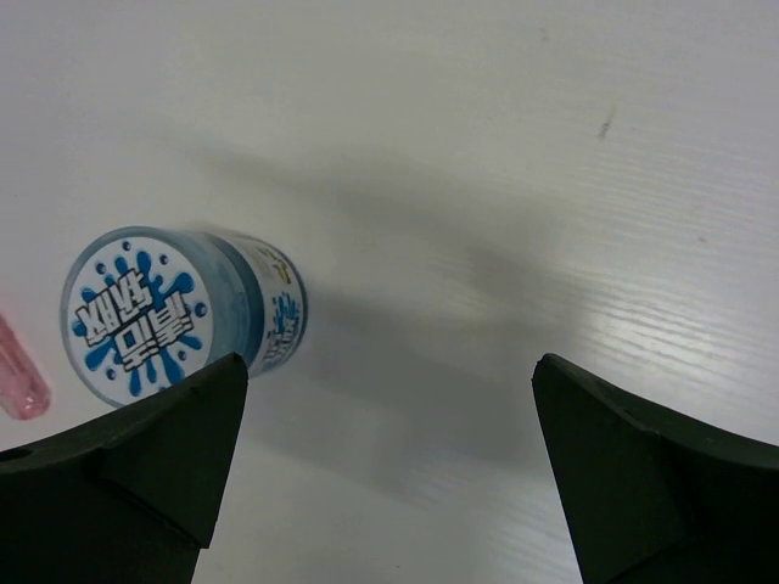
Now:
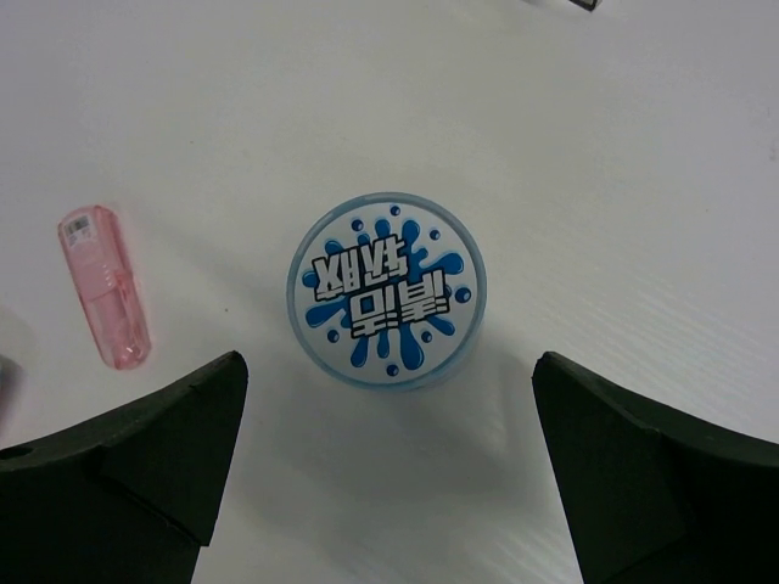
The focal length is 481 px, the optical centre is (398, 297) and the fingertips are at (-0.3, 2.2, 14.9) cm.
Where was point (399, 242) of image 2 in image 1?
[138, 274]
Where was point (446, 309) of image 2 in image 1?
[190, 326]
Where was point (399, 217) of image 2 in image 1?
[131, 250]
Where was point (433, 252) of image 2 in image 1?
[167, 276]
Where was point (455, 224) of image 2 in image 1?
[179, 244]
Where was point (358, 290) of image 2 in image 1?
[119, 328]
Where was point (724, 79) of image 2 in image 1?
out of view
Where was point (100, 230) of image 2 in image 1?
out of view
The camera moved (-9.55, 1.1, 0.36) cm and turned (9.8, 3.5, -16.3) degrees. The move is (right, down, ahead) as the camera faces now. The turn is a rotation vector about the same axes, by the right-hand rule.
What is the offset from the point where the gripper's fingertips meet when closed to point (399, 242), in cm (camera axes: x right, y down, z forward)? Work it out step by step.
Match in image 1: (138, 274)
Lens distortion: small
Corrected for the turn = (138, 274) rotated by (-9.8, -3.5, 16.3) degrees = (107, 277)
Parallax in x = 107 - 399 = -292 px
Pixels from centre = 107 - 398 = -291 px
Depth = (focal length * move right - pixels from centre * move ahead) / parallax = (481 * (-9.55) - (-291) * 0.36) / (-292) = (-4593.55 - (-104.76)) / (-292) = -4488.79 / (-292) = 15.4 cm
Right of the camera = (x - centre x) * depth / focal length = (399 - 398) * 15.4 / 481 = 0.0 cm
Down from the camera = (y - centre y) * depth / focal length = (242 - 297) * 15.4 / 481 = -1.8 cm
From the fingertips = (right, down, depth) - fingertips = (0.0, -1.8, 15.4) - (-0.3, 2.2, 14.9) = (0.3, -4.0, 0.5) cm
Between the fingers? no
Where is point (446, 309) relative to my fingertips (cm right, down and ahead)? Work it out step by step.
Match in image 1: (190, 326)
Lens distortion: small
Corrected for the turn = (190, 326) rotated by (-9.8, -3.5, 16.3) degrees = (139, 344)
Parallax in x = 139 - 446 = -307 px
Pixels from centre = 139 - 398 = -259 px
Depth = (focal length * move right - pixels from centre * move ahead) / parallax = (481 * (-9.55) - (-259) * 0.36) / (-307) = (-4593.55 - (-93.24)) / (-307) = -4500.31 / (-307) = 14.7 cm
Right of the camera = (x - centre x) * depth / focal length = (446 - 398) * 14.7 / 481 = 1.5 cm
Down from the camera = (y - centre y) * depth / focal length = (309 - 297) * 14.7 / 481 = 0.4 cm
From the fingertips = (right, down, depth) - fingertips = (1.5, 0.4, 14.7) - (-0.3, 2.2, 14.9) = (1.8, -1.8, -0.2) cm
Between the fingers? maybe
